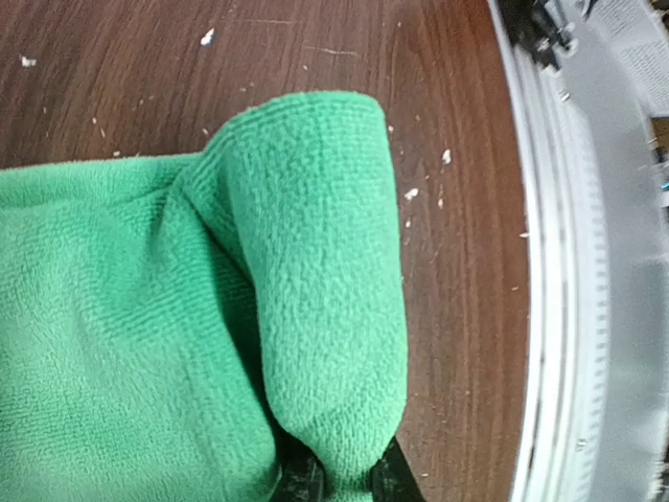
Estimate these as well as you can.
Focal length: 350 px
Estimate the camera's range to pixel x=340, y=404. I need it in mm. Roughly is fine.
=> It's about 68 millimetres away.
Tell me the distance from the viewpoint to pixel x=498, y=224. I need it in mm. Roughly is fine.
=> It's about 170 millimetres away.
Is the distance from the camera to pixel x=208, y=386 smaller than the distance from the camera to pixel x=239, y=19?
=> Yes.
